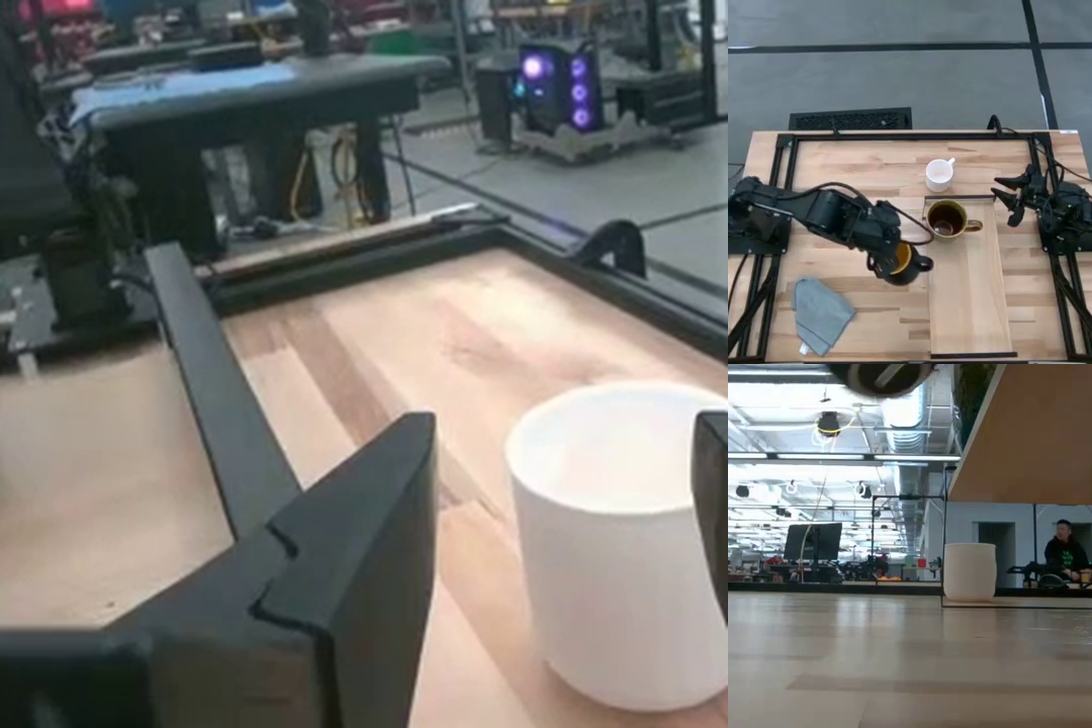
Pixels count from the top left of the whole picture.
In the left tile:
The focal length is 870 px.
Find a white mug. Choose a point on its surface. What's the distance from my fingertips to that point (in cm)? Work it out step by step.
Where the fingertips would meet: at (567, 439), depth ≈ 10.9 cm
White mug: at (620, 531), depth ≈ 27.2 cm
Forward = object depth − fingertip depth = 27.2 − 10.9 = 16.3 cm
Right of the fingertips ≈ 3.2 cm
Down from the fingertips ≈ 5.7 cm
Distance = √(forward² + right² + down²) = √(16.3² + 3.2² + 5.7²) = 17.6 cm
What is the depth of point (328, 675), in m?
0.061
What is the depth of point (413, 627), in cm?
8.9
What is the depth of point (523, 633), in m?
0.350
